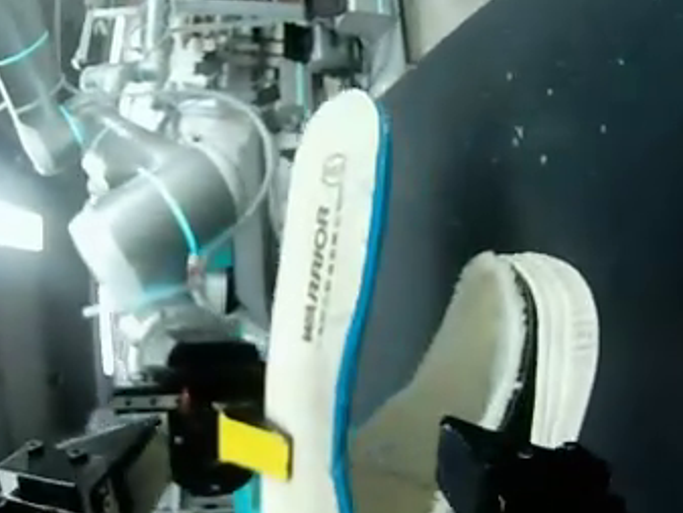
**Question:** I'd like the distance from the camera to the surface at 600,365. Report lengths in mm. Number only.
**Answer:** 182

**Question:** I'd like the distance from the camera to the surface at 568,98. Report lengths in mm. Number only.
**Answer:** 197

**Question:** I'd like the distance from the camera to the surface at 420,311. Report lengths in mm. Number only.
**Answer:** 368

**Question:** I'd like the distance from the camera to the surface at 98,345. Report lengths in mm. Number only.
**Answer:** 5058

